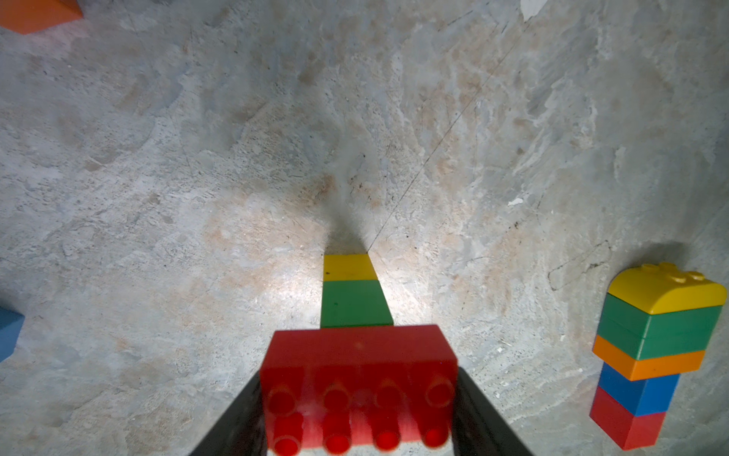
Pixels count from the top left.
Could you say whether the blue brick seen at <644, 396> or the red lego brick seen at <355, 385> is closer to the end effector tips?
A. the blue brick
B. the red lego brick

B

